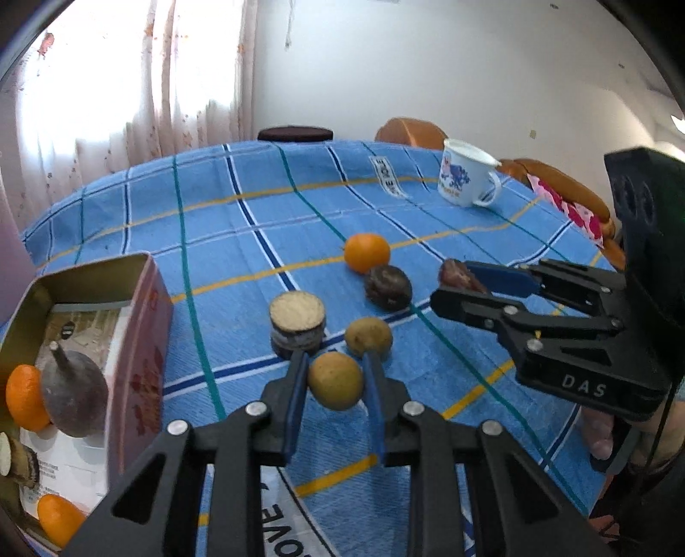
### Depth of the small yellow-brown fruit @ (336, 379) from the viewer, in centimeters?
The depth is 10.6 cm.

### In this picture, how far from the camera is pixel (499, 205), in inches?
Looks like 15.2 in.

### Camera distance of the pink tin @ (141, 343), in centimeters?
Approximately 11.3 cm.

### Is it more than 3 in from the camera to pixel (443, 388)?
Yes

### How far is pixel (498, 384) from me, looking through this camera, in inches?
About 5.9 in from the camera.

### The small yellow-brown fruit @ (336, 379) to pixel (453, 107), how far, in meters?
~2.731 m

